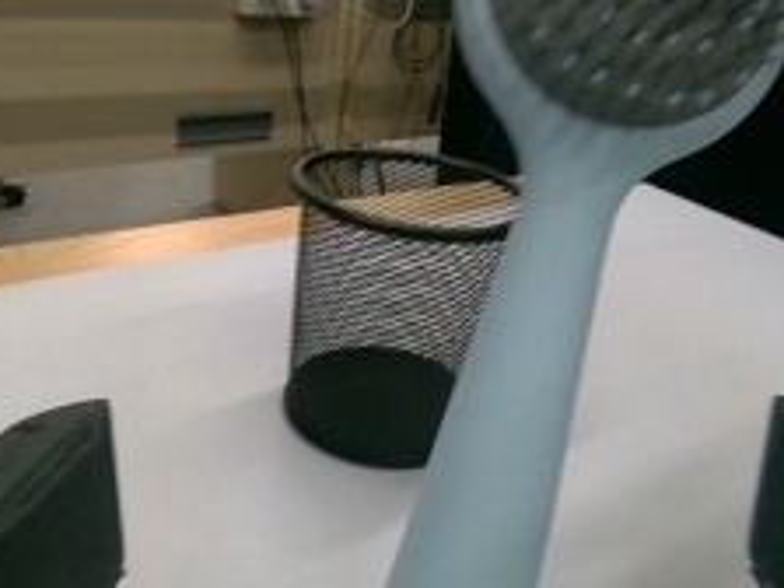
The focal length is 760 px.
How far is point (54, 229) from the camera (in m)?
1.91
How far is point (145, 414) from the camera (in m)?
0.30
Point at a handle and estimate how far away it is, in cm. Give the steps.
Pixel: (463, 579)
Edge pixels: (458, 393), (570, 420)
Size in the image = sqrt((570 - 458)^2 + (420 - 393)^2) = 115 px
True size ≈ 2.4 cm
Distance from the camera = focal length * true size / size in the image = 760 * 2.4 / 115 = 15.9 cm
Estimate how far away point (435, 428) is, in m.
0.29
